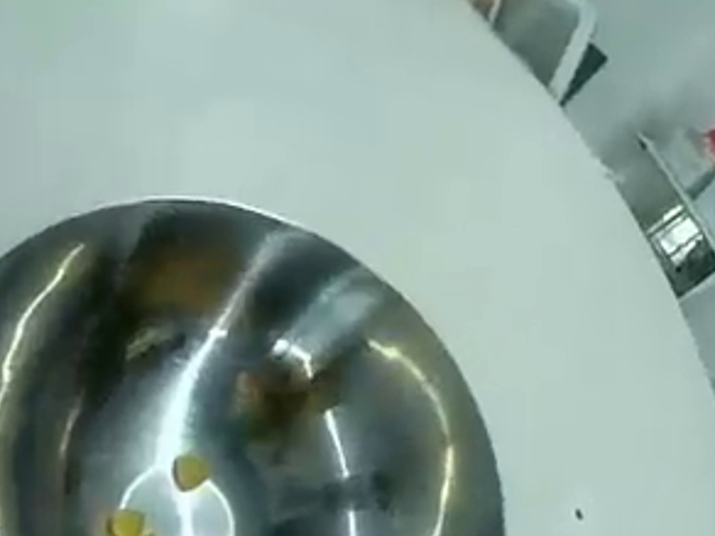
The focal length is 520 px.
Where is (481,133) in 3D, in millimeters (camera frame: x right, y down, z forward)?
(170, -183, 671)

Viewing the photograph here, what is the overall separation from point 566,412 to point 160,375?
0.346 metres

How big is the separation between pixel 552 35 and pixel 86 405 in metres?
1.351

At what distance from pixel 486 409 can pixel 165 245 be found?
0.253 m

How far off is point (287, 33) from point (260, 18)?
3.6 centimetres

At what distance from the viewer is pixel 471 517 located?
0.168 meters

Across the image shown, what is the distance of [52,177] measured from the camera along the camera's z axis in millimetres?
257

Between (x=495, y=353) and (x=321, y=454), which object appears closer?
(x=321, y=454)

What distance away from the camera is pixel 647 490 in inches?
16.76

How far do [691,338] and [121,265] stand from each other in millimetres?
956

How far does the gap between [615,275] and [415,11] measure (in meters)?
0.638

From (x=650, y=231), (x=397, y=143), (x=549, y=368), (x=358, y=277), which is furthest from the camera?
(x=650, y=231)

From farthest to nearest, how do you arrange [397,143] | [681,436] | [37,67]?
[681,436]
[397,143]
[37,67]

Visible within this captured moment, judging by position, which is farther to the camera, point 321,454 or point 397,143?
point 397,143

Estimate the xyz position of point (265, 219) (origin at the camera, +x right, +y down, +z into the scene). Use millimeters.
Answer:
(-34, -19, 192)

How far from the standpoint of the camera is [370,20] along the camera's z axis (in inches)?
29.32

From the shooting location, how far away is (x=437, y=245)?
0.425 m

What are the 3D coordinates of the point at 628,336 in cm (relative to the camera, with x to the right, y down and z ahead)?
(34.5, 7.1, 58.6)

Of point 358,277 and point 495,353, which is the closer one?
point 358,277

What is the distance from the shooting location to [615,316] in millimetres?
589

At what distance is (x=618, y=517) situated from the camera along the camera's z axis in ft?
1.221

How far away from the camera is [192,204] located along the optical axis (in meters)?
0.178

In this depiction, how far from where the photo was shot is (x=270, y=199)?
13.55 inches
